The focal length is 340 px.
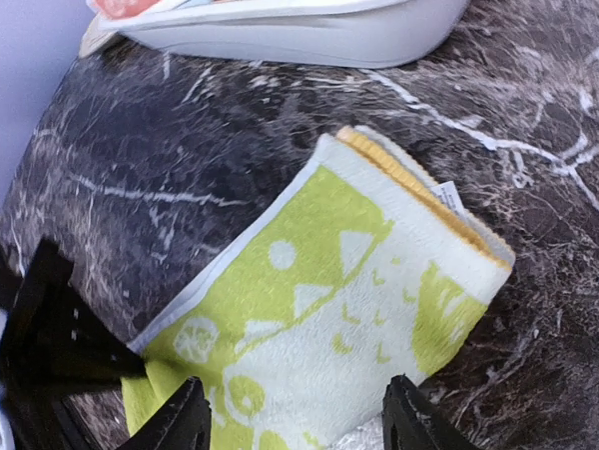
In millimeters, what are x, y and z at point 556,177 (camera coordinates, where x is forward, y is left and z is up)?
(140, -132, 24)

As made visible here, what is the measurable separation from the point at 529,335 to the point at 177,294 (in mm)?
210

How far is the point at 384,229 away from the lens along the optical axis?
0.164 meters

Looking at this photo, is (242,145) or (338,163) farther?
(242,145)

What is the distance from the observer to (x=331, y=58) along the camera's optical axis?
19.3cm

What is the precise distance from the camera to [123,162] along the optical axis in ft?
0.960

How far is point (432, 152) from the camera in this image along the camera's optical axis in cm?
17.3

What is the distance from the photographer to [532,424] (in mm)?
115

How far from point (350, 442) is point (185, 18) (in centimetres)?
25.8

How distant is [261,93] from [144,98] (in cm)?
15.4

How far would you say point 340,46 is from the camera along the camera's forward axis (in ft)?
0.562

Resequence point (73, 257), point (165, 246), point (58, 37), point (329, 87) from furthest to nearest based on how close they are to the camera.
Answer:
point (58, 37)
point (73, 257)
point (165, 246)
point (329, 87)

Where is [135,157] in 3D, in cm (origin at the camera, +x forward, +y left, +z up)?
(28.6, 15.1, 6.2)

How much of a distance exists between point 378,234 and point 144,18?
222 mm

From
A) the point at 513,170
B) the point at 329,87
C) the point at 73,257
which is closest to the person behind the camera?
the point at 513,170

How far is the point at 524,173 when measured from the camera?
14.8 cm

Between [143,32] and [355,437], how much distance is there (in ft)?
1.057

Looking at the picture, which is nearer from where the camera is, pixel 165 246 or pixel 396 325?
pixel 396 325

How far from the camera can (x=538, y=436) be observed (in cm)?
11.1

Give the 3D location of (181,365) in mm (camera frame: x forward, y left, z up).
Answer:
(188, 72, -85)

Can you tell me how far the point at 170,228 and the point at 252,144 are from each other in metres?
0.085

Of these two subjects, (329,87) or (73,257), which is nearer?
(329,87)

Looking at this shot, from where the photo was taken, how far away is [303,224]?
0.183 m
